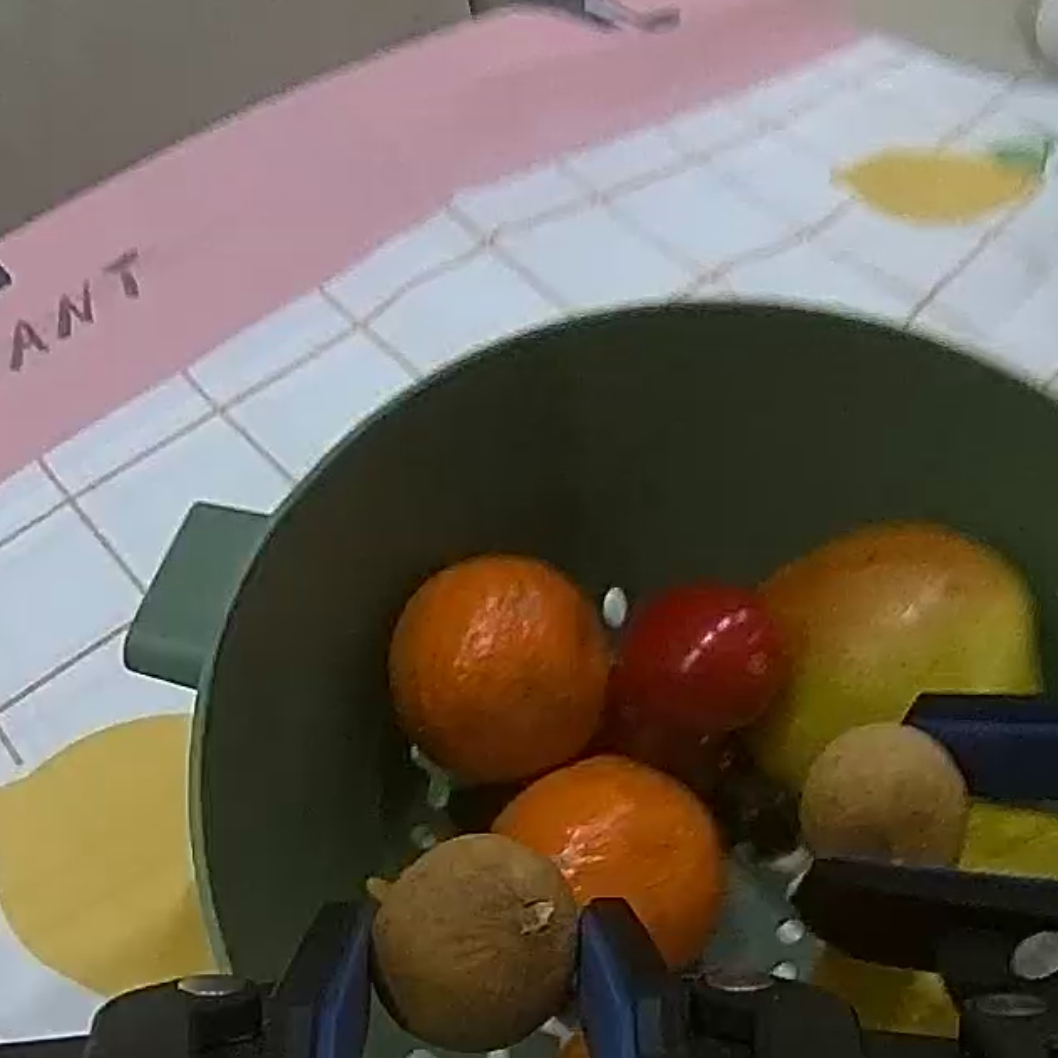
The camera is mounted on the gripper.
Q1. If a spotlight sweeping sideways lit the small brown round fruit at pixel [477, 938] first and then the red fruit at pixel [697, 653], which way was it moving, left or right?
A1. Right

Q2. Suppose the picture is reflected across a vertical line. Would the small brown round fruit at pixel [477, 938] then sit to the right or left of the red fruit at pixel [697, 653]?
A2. Right

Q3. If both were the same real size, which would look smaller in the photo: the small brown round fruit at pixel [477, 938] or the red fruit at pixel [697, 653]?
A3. The red fruit

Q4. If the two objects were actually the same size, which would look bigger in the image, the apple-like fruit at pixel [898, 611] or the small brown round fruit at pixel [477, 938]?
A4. The small brown round fruit

